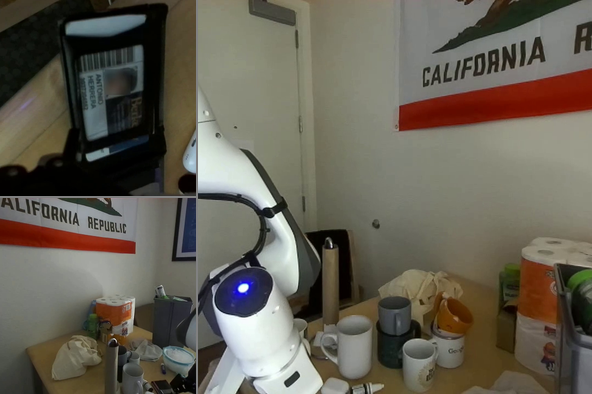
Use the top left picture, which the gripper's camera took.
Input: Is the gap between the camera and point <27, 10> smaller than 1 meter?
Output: Yes.
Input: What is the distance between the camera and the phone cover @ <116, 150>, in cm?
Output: 20.4 centimeters.
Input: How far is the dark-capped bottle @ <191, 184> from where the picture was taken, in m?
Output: 0.263 meters.
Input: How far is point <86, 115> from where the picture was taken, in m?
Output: 0.184 meters.
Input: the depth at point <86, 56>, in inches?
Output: 6.6 inches.
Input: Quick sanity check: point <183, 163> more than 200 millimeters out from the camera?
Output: Yes.
